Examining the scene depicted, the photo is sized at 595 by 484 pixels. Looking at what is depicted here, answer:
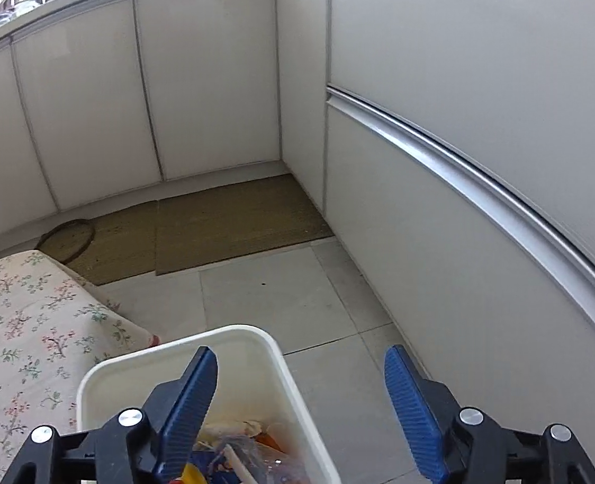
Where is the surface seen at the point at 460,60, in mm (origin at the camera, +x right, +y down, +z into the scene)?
(170, -196, 275)

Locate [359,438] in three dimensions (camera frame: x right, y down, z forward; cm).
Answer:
(10.3, 32.2, 46.2)

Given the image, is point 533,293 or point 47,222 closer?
point 533,293

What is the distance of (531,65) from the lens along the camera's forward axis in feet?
0.642

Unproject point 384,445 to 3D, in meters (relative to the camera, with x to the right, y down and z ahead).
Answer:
(0.145, 0.331, 0.449)

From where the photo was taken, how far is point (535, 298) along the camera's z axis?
24.4 cm

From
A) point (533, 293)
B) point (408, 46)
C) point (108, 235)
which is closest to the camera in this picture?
point (533, 293)

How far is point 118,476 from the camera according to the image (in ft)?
0.150

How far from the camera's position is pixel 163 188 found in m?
1.042

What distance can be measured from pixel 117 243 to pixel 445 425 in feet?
3.349

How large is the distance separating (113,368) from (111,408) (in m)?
0.055

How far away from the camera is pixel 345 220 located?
2.233 ft

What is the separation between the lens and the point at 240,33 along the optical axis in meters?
0.806

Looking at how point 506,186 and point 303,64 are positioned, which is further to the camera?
point 303,64

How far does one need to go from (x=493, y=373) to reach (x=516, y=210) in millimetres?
193

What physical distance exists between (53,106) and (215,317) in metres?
0.807

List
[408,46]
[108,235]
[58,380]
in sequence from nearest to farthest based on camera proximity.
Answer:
[58,380]
[408,46]
[108,235]

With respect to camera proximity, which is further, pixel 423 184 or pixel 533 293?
pixel 423 184

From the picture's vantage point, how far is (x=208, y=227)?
3.063ft

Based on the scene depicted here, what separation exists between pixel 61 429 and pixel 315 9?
0.798m

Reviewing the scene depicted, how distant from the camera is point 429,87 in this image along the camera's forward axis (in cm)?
33.7

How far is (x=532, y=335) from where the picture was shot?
25.0 centimetres

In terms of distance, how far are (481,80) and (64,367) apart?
0.541m
